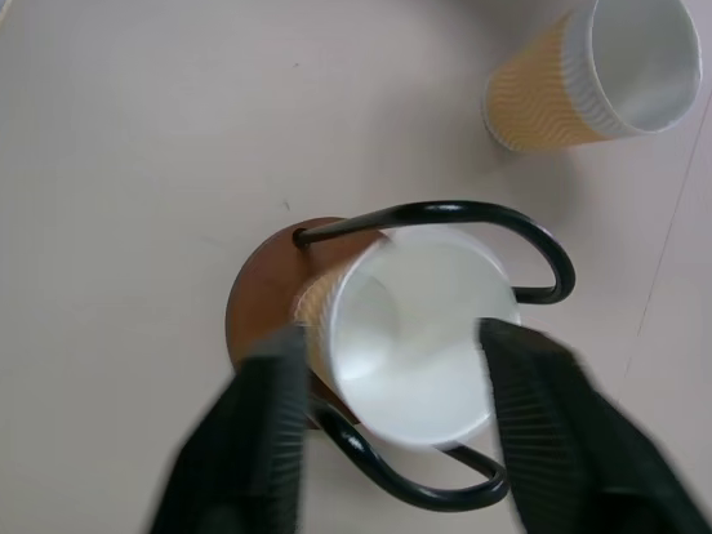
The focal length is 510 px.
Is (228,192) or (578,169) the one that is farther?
(578,169)

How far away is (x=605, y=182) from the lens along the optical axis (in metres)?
0.360

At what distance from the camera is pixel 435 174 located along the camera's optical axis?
30.1 centimetres

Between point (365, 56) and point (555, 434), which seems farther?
point (365, 56)

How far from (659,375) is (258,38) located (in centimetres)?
36.5

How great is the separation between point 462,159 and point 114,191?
19.5 centimetres

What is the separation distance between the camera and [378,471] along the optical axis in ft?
0.498

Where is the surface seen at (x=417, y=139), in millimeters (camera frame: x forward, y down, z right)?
(295, -73, 35)

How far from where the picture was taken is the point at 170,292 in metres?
0.234

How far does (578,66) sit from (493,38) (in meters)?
0.100

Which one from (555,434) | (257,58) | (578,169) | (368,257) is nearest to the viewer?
(555,434)

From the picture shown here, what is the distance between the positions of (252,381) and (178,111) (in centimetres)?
19.3

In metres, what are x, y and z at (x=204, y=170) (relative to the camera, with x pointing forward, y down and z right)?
(0.239, -0.045, -0.072)

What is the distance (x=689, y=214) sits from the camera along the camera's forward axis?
40.4 centimetres

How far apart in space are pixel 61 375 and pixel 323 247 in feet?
0.428

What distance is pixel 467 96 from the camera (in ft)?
1.023

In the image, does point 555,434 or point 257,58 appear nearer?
point 555,434

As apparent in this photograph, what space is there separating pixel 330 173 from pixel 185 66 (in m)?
0.087

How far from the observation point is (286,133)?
0.843ft

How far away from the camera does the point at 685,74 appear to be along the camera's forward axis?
10.42 inches

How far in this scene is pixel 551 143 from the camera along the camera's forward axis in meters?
0.286

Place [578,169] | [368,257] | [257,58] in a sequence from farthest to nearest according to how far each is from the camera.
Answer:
[578,169] > [257,58] > [368,257]

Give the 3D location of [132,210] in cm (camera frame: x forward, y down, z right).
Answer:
(22.5, -2.5, -10.0)
